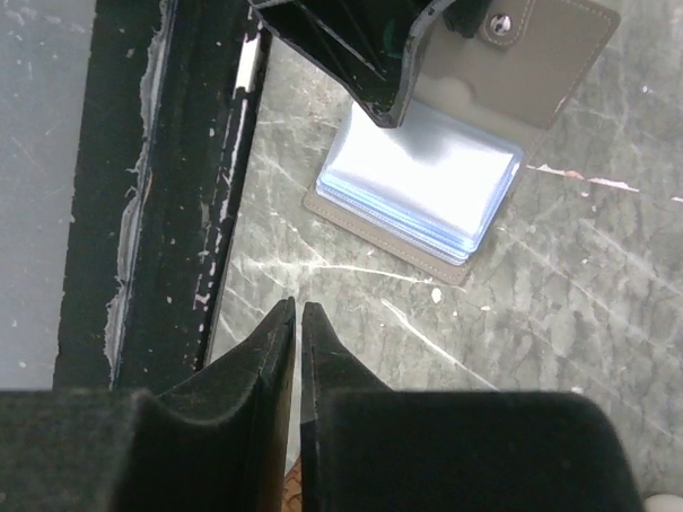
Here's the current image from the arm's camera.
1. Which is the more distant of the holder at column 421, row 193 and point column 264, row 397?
The holder at column 421, row 193
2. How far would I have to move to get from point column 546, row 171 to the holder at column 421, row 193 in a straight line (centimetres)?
~6.9 cm
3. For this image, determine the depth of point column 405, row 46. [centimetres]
~16.0 cm
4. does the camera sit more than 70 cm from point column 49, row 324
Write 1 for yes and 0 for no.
0
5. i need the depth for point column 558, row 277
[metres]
~0.278 m
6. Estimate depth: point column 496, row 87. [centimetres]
~26.9 cm
